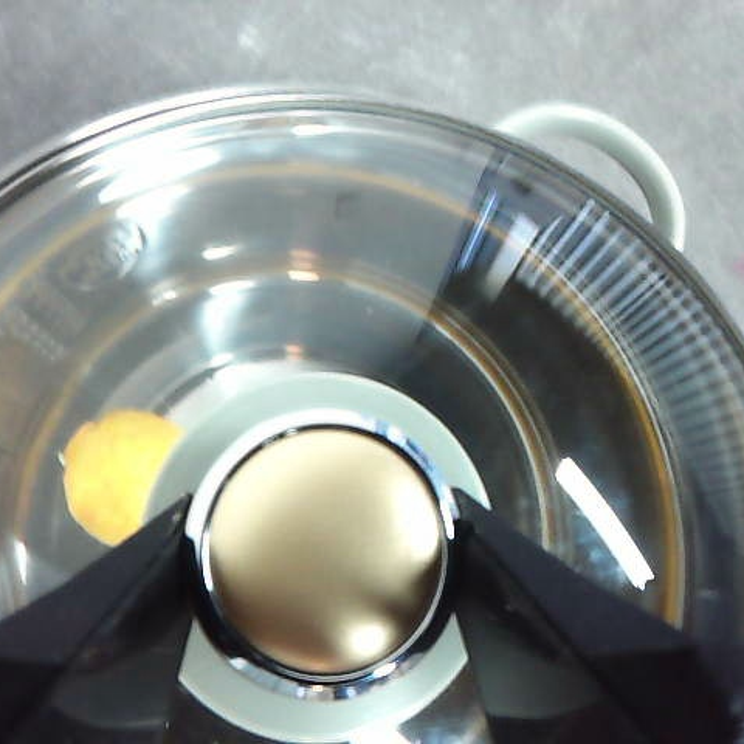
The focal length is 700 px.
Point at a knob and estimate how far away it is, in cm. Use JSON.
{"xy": [320, 551], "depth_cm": 10.5}
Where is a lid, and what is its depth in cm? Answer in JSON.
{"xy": [327, 202], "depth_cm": 19.4}
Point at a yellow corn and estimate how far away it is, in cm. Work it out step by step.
Pixel: (118, 473)
Edge pixels: (84, 529), (136, 410)
Span in pixels = sqrt((136 - 84)**2 + (529 - 410)**2) = 130 px
Real span ~ 4.3 cm
Distance from the camera = focal length * real span / span in pixels = 700 * 4.3 / 130 = 23.2 cm
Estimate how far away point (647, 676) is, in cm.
6.1
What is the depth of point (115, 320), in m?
0.21
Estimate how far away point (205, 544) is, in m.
0.10
